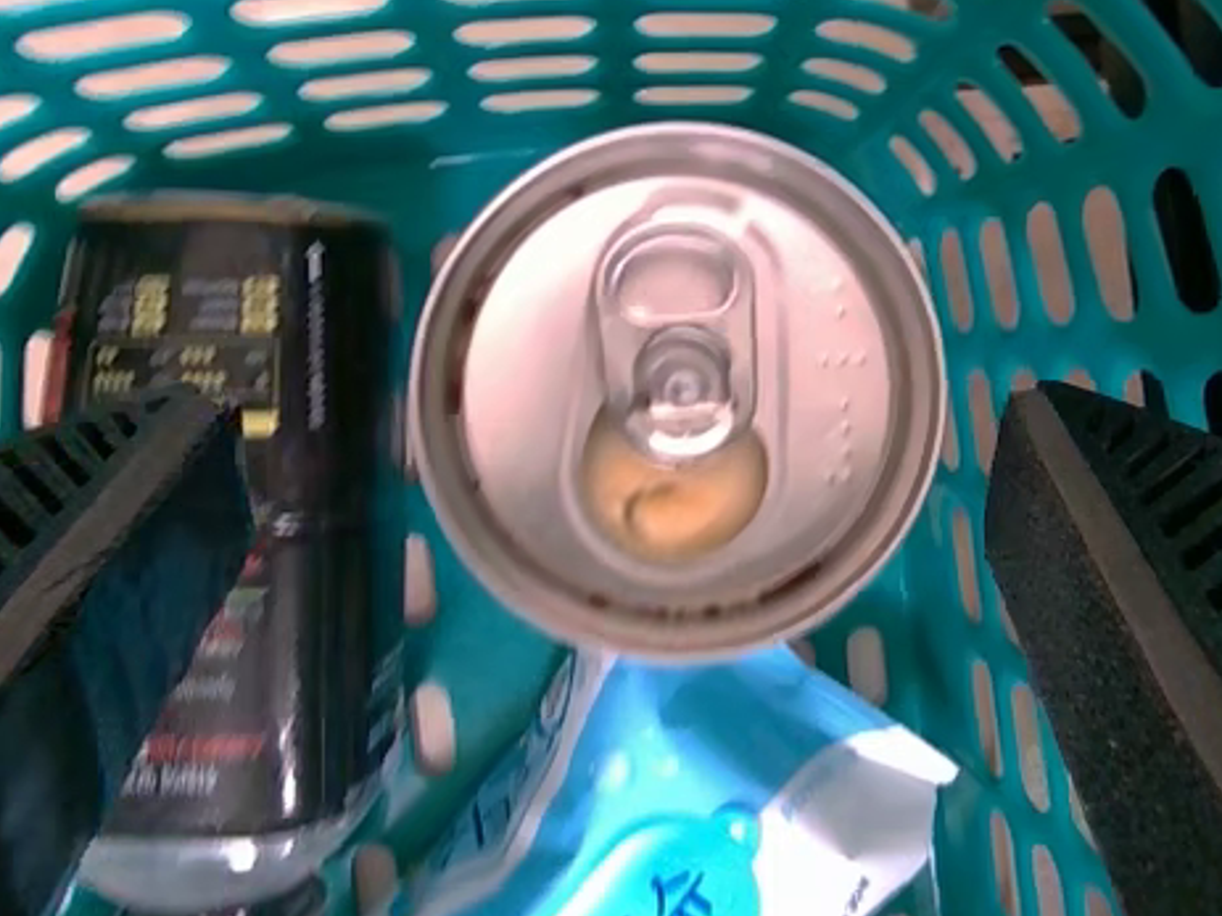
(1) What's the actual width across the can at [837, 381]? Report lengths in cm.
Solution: 5.6
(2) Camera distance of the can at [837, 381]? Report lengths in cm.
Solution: 10.9
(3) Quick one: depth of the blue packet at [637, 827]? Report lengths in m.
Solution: 0.200
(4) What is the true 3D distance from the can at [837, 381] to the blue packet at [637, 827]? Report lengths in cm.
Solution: 13.2
